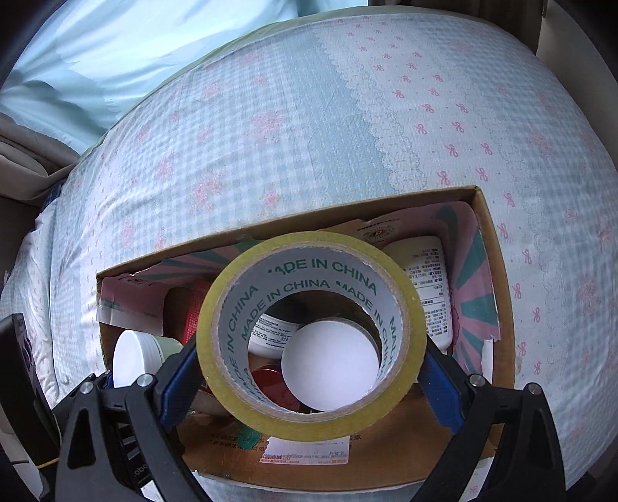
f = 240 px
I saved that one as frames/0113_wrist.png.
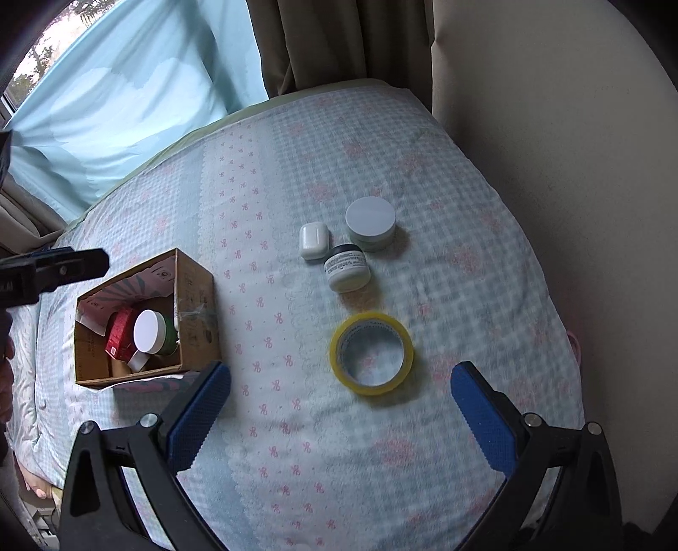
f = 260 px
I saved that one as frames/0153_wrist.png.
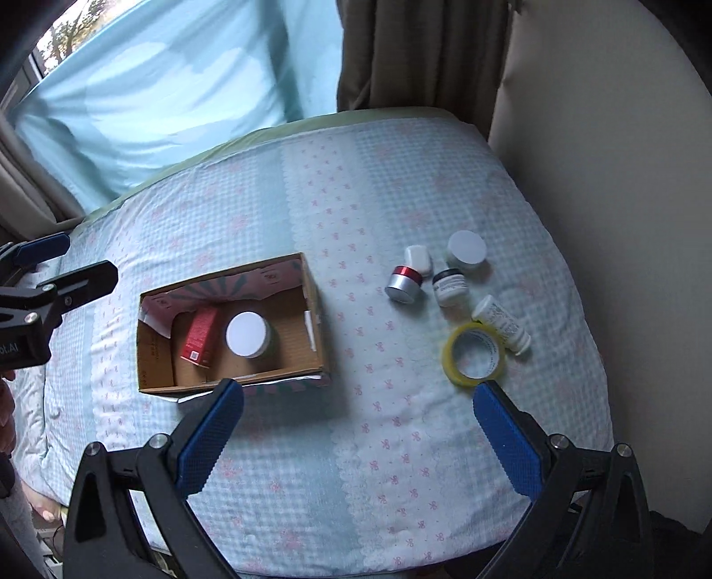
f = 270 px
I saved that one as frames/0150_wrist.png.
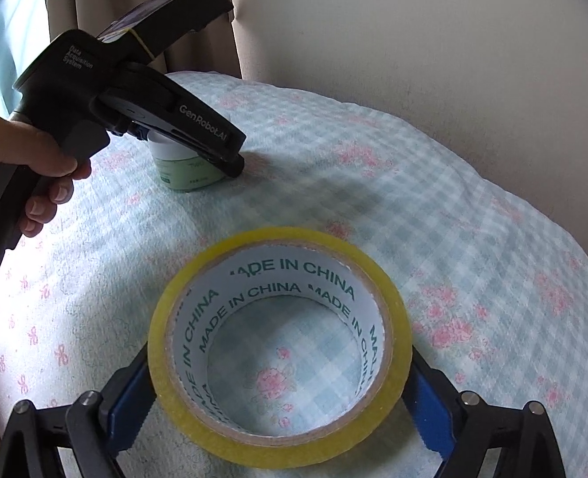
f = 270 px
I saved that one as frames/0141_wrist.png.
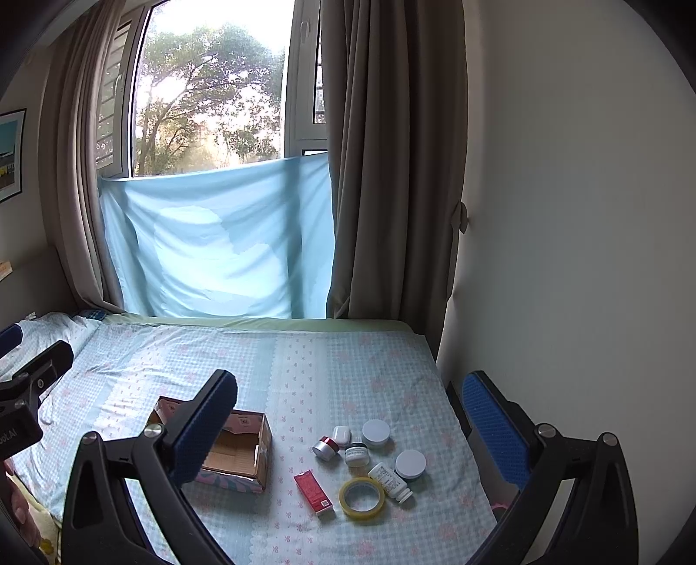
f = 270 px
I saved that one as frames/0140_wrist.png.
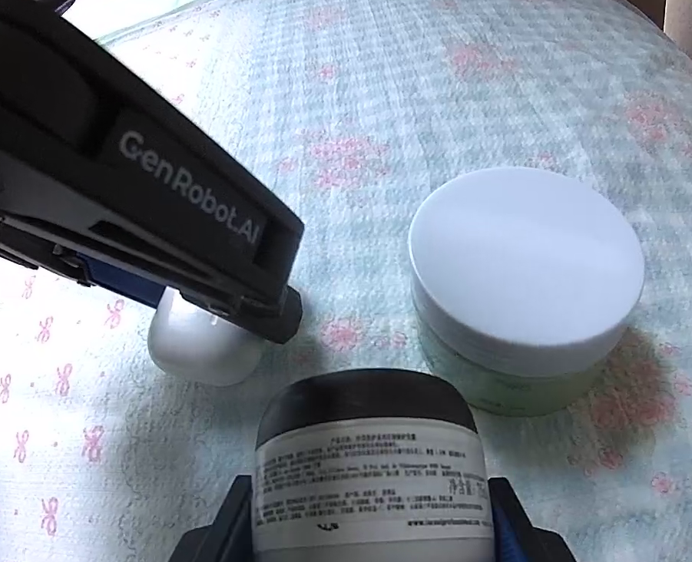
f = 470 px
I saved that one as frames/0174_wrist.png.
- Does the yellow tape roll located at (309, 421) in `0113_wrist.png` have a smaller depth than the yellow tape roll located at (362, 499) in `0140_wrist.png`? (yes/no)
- Yes.
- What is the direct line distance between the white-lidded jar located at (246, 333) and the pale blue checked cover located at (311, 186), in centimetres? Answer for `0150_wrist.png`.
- 33.6 centimetres.
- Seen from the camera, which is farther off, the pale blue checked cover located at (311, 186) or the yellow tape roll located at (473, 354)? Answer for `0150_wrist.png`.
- The pale blue checked cover.
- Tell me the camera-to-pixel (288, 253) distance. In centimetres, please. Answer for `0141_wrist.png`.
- 12.0 centimetres.
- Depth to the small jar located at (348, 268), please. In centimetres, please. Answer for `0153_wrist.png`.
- 30.5 centimetres.
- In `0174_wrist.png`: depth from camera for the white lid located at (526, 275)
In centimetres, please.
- 11.9 centimetres.
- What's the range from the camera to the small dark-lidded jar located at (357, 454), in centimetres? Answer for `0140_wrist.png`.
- 51.9 centimetres.
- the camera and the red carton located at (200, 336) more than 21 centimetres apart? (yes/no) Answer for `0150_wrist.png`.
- Yes.
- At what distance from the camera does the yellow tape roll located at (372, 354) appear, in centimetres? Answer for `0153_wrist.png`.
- 31.2 centimetres.
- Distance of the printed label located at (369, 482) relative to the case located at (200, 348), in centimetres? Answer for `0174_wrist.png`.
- 8.6 centimetres.
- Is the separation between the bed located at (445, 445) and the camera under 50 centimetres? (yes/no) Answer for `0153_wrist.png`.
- Yes.
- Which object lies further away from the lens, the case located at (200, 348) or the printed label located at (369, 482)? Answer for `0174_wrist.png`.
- The case.
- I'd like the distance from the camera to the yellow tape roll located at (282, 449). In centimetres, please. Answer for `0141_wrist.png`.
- 6.5 centimetres.
